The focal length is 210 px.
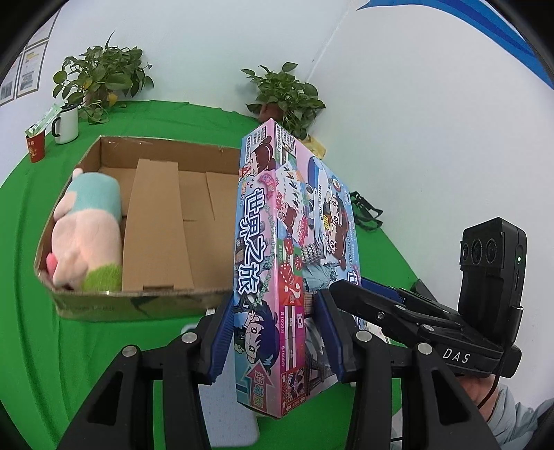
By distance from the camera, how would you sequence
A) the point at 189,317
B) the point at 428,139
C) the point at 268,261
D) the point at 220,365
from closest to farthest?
the point at 220,365 → the point at 268,261 → the point at 189,317 → the point at 428,139

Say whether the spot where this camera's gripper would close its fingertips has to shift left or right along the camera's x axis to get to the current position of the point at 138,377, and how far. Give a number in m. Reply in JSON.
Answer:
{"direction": "left", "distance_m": 0.048}

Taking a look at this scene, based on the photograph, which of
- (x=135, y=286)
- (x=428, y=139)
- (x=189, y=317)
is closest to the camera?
(x=135, y=286)

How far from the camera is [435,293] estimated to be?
52.1 cm

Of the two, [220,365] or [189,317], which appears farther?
[189,317]

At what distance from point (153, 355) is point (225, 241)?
30.1 cm

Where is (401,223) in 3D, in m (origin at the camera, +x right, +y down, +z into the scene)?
(0.426, -0.056, 0.640)

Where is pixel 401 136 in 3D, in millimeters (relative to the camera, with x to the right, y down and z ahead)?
(444, -364, 598)

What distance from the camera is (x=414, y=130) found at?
0.55 m

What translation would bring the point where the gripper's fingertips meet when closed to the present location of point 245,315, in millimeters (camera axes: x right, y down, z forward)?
(-16, 4, -26)

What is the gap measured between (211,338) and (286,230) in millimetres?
67

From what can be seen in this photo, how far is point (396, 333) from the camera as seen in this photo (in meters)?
0.10

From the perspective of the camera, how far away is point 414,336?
0.09 m

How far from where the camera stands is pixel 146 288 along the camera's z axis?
18.4cm

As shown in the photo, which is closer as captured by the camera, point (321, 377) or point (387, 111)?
point (321, 377)

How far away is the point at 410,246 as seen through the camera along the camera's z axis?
611 millimetres

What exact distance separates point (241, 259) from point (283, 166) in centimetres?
6.1

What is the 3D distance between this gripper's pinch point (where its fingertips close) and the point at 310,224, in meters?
0.05

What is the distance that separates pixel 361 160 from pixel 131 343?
0.89 meters

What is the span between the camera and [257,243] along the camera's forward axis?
0.11 meters

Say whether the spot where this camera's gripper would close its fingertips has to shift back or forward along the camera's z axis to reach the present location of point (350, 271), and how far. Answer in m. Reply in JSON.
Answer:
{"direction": "forward", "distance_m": 0.042}

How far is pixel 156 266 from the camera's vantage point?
20.6 centimetres

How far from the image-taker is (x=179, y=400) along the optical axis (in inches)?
1.75

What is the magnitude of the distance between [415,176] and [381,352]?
71.3cm

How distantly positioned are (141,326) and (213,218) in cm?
23.5

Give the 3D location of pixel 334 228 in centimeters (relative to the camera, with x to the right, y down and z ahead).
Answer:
(4.6, -0.9, 16.6)

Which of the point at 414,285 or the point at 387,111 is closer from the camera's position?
the point at 414,285
